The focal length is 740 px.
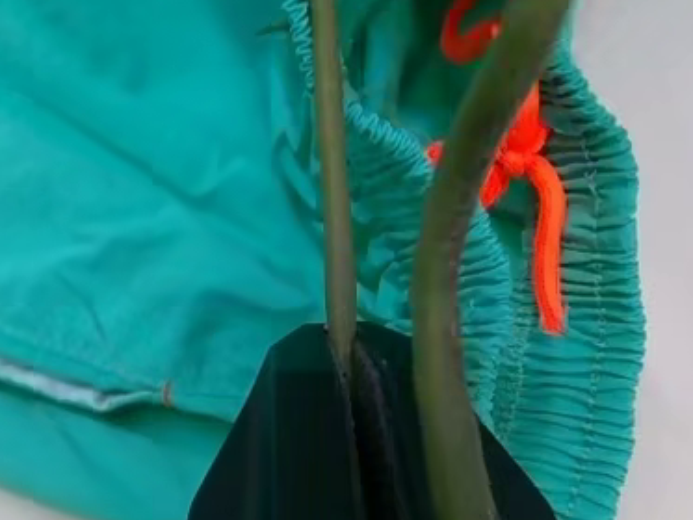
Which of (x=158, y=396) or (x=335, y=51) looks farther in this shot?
(x=158, y=396)

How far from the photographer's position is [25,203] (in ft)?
0.46

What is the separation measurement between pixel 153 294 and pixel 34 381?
28mm

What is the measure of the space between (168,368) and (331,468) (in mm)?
78

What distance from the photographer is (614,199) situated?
15.4 cm

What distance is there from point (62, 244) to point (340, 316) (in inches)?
2.94

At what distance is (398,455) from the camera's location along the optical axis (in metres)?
0.07

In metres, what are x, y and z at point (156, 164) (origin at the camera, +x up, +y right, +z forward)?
(0.020, -0.039, 0.149)

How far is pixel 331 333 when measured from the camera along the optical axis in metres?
0.09

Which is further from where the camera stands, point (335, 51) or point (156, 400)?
point (156, 400)

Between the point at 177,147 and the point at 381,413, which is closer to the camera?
the point at 381,413

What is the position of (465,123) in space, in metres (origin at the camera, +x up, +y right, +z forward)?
(0.010, 0.009, 0.058)

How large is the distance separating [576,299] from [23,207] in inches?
4.22

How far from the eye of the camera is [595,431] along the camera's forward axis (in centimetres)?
13.9

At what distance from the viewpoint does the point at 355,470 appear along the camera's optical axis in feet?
0.22

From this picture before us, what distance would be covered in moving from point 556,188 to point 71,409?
0.330 ft

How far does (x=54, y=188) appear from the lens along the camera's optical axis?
14.2 centimetres

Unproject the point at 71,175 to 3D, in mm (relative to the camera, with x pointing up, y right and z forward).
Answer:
(17, -56, 144)

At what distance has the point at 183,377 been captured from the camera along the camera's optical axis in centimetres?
13.6

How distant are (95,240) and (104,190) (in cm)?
1.1

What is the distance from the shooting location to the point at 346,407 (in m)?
0.07
